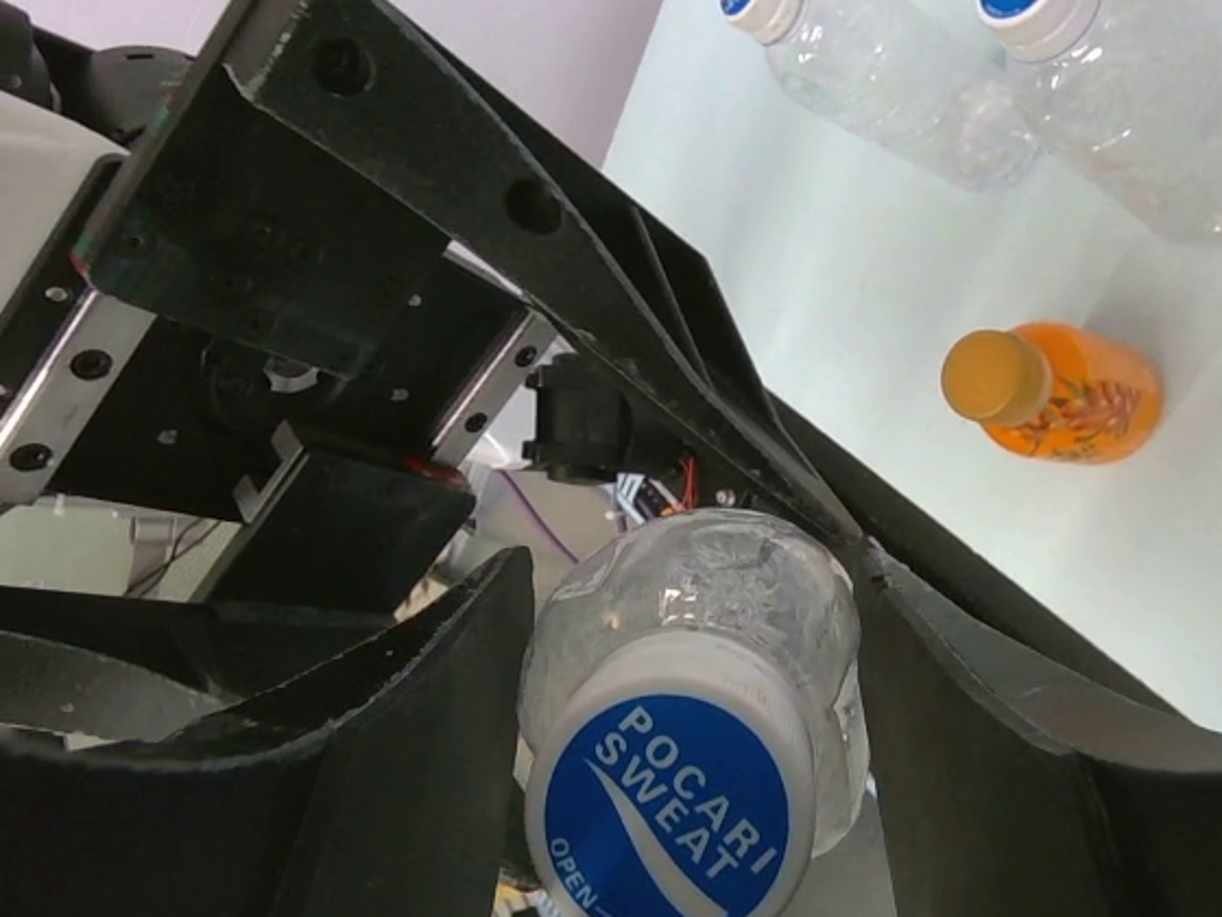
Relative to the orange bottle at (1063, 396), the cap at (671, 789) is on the left in the image.
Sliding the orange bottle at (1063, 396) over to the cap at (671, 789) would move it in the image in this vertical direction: down.
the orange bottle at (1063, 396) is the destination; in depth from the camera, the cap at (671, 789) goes farther
